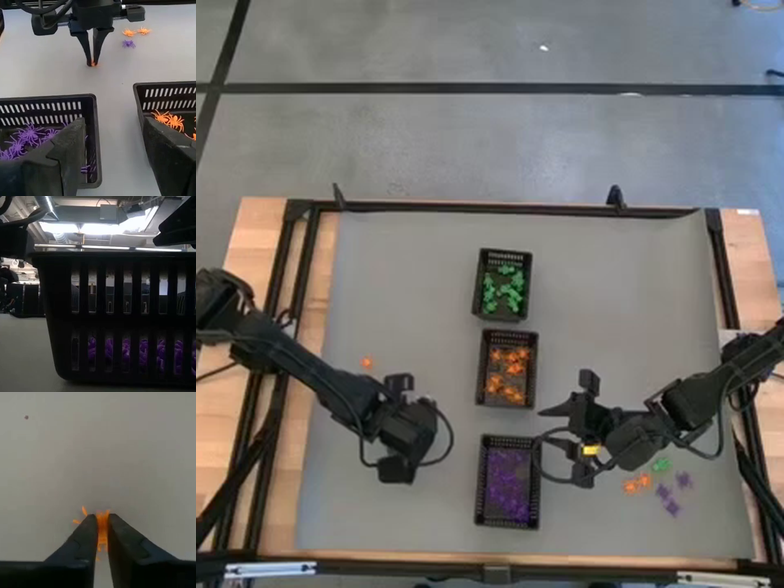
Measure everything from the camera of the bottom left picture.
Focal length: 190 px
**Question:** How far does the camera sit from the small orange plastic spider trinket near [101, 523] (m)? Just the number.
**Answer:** 0.094

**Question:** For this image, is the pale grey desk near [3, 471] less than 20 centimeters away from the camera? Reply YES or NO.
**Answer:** YES

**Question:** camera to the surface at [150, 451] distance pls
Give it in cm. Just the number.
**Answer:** 11.0

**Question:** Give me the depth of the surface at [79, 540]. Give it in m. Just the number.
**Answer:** 0.072

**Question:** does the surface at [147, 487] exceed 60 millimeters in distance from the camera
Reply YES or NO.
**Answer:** YES

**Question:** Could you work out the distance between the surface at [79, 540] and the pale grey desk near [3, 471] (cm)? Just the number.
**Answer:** 6.6

